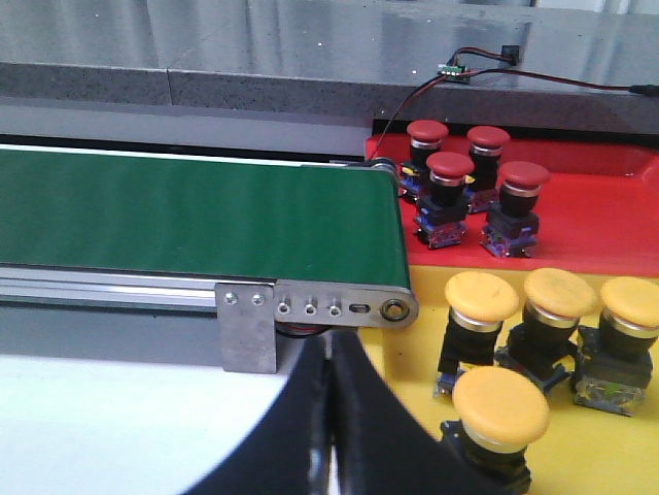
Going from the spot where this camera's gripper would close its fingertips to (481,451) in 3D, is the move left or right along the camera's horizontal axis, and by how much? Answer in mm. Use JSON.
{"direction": "right", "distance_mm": 61}

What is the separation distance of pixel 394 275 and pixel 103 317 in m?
0.208

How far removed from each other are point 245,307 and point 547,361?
0.564 ft

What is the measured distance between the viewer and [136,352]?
329 millimetres

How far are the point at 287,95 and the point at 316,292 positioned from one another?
1.029 ft

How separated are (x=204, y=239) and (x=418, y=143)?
0.785ft

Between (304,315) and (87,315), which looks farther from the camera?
(87,315)

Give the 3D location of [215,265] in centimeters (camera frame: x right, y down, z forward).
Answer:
(-6.4, 1.7, 29.4)

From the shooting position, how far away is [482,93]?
523 mm

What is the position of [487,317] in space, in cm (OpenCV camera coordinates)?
(8.2, 4.1, 25.8)

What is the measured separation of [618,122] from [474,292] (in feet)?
1.228

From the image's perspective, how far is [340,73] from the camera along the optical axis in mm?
548

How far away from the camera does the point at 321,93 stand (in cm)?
53.4

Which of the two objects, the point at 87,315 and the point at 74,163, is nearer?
the point at 87,315

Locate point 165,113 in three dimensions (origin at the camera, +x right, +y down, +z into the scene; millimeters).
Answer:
(-181, -137, 574)

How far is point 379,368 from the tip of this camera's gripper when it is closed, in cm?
17.7

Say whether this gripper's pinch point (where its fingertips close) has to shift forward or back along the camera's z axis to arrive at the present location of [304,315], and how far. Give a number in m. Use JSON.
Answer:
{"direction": "forward", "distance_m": 0.171}

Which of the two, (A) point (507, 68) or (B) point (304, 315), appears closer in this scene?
(B) point (304, 315)

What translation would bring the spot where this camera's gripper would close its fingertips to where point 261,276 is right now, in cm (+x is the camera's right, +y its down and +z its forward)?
(-4.0, -0.9, 17.0)

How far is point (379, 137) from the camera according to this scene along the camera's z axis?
22.40 inches

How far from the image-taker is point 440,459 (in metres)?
0.066

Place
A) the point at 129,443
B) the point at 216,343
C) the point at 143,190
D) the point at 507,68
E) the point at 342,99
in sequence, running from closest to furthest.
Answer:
1. the point at 129,443
2. the point at 216,343
3. the point at 143,190
4. the point at 342,99
5. the point at 507,68

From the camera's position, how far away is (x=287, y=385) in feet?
0.292

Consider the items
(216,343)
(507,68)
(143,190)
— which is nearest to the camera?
(216,343)

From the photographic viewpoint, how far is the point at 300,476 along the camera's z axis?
0.063m

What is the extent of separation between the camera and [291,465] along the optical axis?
0.066m

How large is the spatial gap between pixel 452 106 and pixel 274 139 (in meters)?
0.200
